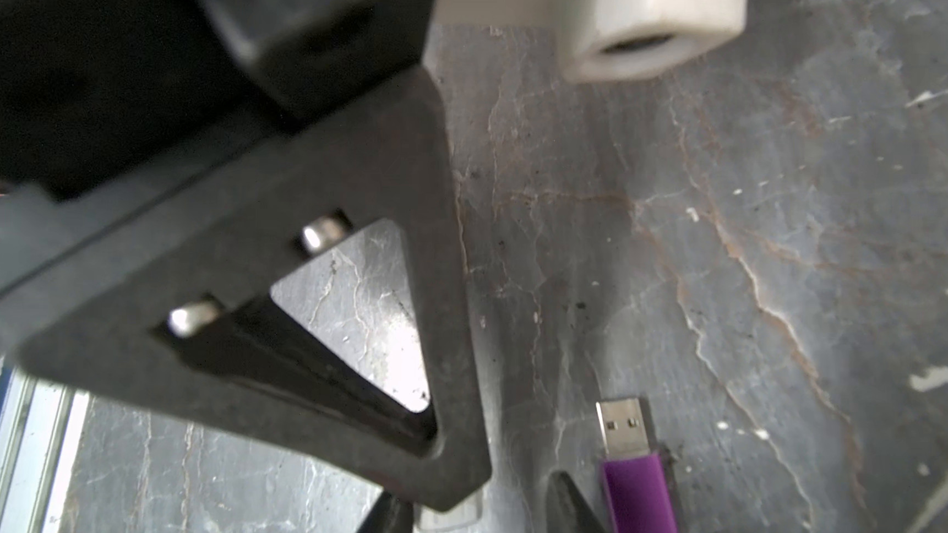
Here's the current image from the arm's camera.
Query: Shift the hand to face the purple drive at (643, 516): how much over and up or down? [inches]
Result: right: 1.7 inches, down: 0.5 inches
